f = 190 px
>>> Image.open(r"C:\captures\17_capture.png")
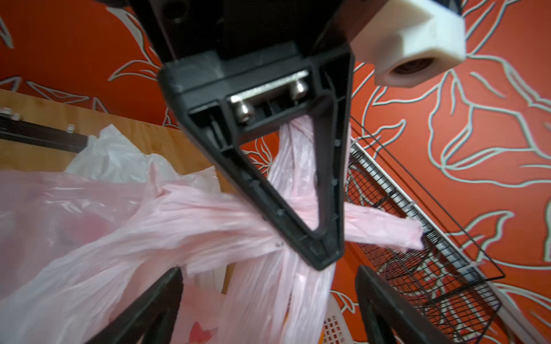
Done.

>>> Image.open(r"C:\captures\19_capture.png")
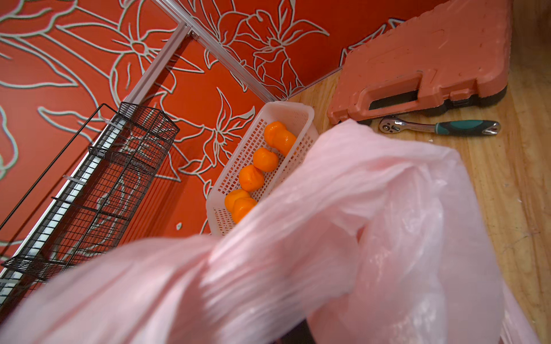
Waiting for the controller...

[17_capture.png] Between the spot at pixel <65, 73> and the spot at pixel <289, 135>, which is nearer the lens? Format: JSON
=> {"value": "spot at pixel <289, 135>"}
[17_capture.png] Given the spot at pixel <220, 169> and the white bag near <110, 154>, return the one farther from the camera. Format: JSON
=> {"value": "white bag near <110, 154>"}
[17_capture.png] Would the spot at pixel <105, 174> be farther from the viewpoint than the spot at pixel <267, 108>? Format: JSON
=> {"value": true}
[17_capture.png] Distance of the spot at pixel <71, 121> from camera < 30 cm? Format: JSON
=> {"value": false}
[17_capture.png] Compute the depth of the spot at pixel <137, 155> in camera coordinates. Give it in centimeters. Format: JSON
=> {"value_cm": 48.2}
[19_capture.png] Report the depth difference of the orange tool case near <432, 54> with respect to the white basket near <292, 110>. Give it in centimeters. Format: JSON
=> {"value_cm": -16.8}
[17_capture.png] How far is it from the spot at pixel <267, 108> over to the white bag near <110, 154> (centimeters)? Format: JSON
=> {"value_cm": 51.0}
